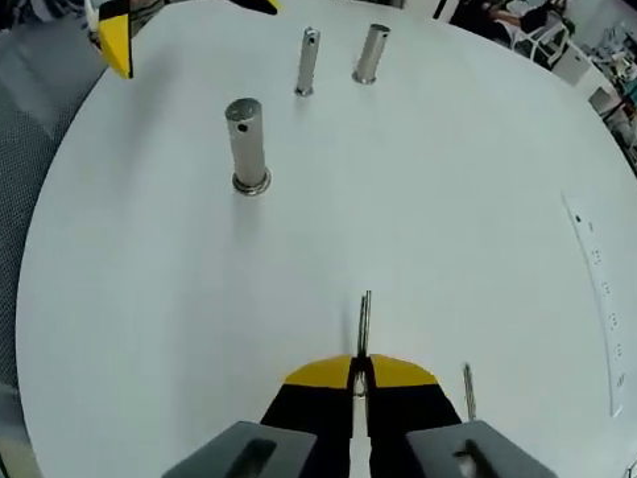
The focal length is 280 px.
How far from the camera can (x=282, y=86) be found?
236mm

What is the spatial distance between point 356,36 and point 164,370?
41.4cm

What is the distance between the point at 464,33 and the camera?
41.0cm

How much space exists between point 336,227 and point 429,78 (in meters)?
0.246

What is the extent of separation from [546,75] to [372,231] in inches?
28.69

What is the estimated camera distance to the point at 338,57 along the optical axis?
27.2 cm

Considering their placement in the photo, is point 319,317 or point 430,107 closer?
point 319,317

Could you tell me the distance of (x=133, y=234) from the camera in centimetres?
16.1

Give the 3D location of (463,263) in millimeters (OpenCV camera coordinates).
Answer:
(105, 18, 184)

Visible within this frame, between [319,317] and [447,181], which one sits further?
[447,181]

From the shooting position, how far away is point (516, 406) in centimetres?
14.1

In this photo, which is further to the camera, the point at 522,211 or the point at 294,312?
the point at 522,211

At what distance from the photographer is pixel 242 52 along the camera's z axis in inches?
10.13

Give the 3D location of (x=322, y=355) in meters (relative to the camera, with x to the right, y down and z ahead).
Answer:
(0.001, 0.066, 0.148)

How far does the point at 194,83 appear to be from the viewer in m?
0.227

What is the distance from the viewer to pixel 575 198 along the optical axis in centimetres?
24.6

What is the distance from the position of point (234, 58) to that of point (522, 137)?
1.188ft

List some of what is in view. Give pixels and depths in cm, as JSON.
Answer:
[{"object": "spare cotter pin", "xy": [467, 390], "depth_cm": 14.6}]
